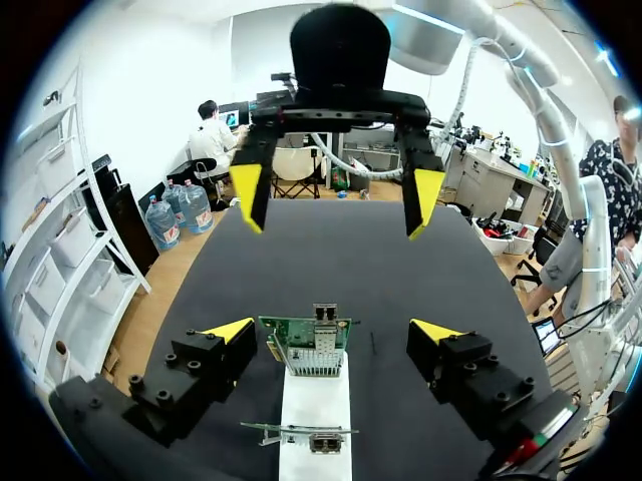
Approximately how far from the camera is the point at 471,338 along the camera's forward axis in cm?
6.8

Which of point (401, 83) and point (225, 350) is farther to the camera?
point (401, 83)

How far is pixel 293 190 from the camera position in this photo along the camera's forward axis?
86.80 inches

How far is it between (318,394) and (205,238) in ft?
5.90

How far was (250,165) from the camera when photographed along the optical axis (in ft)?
0.41

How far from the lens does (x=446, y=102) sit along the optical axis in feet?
6.85

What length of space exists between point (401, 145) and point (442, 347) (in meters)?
0.13

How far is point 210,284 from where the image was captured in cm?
33.9

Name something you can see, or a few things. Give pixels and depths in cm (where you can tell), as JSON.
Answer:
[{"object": "metal socket", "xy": [324, 441]}, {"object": "module", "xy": [324, 313], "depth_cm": 14.1}]

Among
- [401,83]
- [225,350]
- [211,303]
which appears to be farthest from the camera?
[401,83]

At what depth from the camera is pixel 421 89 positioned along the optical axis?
2060mm

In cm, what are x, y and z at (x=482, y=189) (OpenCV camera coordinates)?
(131.2, -48.0, 144.5)

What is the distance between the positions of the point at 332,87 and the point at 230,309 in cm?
32.8

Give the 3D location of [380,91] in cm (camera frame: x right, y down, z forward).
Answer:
(3.9, -11.9, 12.9)

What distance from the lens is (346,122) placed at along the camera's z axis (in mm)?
143

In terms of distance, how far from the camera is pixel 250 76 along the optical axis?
2076 millimetres

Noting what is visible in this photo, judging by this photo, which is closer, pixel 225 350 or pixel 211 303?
pixel 225 350

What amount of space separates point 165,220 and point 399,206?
1.79m
